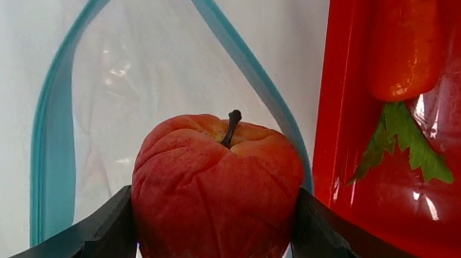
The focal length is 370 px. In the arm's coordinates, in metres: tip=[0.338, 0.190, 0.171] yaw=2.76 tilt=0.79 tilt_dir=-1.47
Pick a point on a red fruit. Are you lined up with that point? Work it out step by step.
Red fruit: pixel (214, 195)
Where the gripper would land, going straight down: (215, 196)
Gap right in the image ≈ 0.014 m
Gap up in the image ≈ 0.011 m
Image right, in the arm's axes = (cos(yaw), sin(yaw)) = (cos(2.76), sin(2.76)) = (-0.928, 0.372)
Image up, in the arm's axes = (-sin(yaw), cos(yaw)) = (-0.372, -0.928)
Move = gap right × image right + gap up × image up = 0.014 × (-0.928, 0.372) + 0.011 × (-0.372, -0.928) = (-0.017, -0.005) m
Goal = tip + move = (0.338, 0.190) + (-0.017, -0.005) = (0.321, 0.185) m
Length of the move = √((-0.017)² + (-0.005)²) = 0.018 m
Lined up (within 0.02 m)? 0.018 < 0.02, so yes
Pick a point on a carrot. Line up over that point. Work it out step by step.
Carrot: pixel (404, 61)
Where the gripper would land, going straight down: (215, 196)
Gap right in the image ≈ 0.065 m
Gap up in the image ≈ 0.055 m
Image right, in the arm's axes = (cos(yaw), sin(yaw)) = (cos(2.76), sin(2.76)) = (-0.928, 0.372)
Image up, in the arm's axes = (-sin(yaw), cos(yaw)) = (-0.372, -0.928)
Move = gap right × image right + gap up × image up = 0.065 × (-0.928, 0.372) + 0.055 × (-0.372, -0.928) = (-0.081, -0.027) m
Goal = tip + move = (0.338, 0.190) + (-0.081, -0.027) = (0.257, 0.163) m
Length of the move = √((-0.081)² + (-0.027)²) = 0.085 m
Already lined up (within 0.02 m)? 0.085 ≥ 0.02, so no
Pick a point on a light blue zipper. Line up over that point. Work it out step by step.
Light blue zipper: pixel (54, 165)
Where the gripper would land, going straight down: (215, 196)
Gap right in the image ≈ -0.272 m
Gap up in the image ≈ -0.047 m, after correcting for the viewing angle (in raw pixels, the point is above the landing spot)
Image right, in the arm's axes = (cos(yaw), sin(yaw)) = (cos(2.76), sin(2.76)) = (-0.928, 0.372)
Image up, in the arm's axes = (-sin(yaw), cos(yaw)) = (-0.372, -0.928)
Move = gap right × image right + gap up × image up = -0.272 × (-0.928, 0.372) + (-0.047) × (-0.372, -0.928) = (0.270, -0.058) m
Goal = tip + move = (0.338, 0.190) + (0.270, -0.058) = (0.608, 0.132) m
Length of the move = √(0.270² + (-0.058)²) = 0.276 m
Already lined up (within 0.02 m)? 0.276 ≥ 0.02, so no
